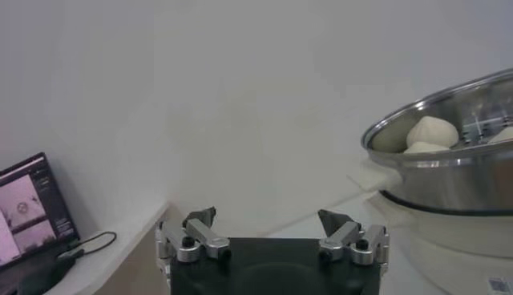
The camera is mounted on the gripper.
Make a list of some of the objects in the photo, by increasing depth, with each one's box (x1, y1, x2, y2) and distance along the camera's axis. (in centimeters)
metal steamer pot: [362, 69, 513, 216]; 25.5 cm
white steamed bun: [404, 142, 450, 154]; 39.8 cm
white steamed bun: [406, 116, 458, 148]; 43.1 cm
black laptop: [0, 153, 79, 295]; 73.4 cm

